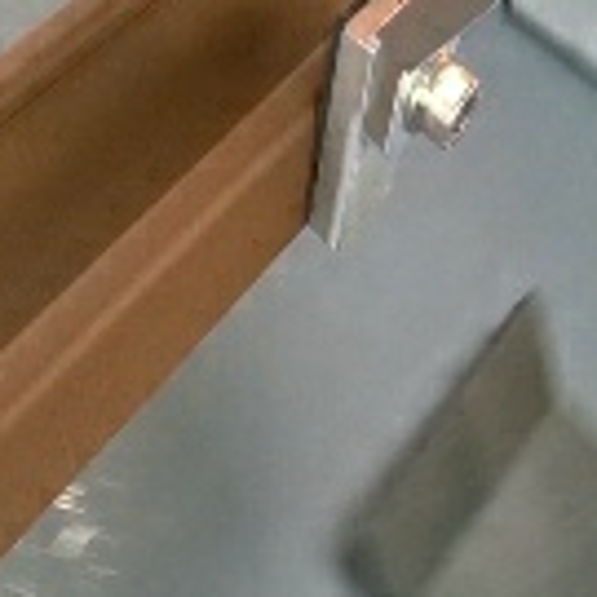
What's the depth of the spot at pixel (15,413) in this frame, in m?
Close to 0.095 metres.

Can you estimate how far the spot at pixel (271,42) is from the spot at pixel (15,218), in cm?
My estimate is 6.2 centimetres.

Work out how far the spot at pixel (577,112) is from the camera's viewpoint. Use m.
Its depth is about 0.434 metres.

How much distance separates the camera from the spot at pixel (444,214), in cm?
Close to 38.3 centimetres.

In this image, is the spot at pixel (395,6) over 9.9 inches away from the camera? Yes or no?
no

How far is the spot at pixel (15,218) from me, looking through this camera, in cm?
About 11.8 centimetres.

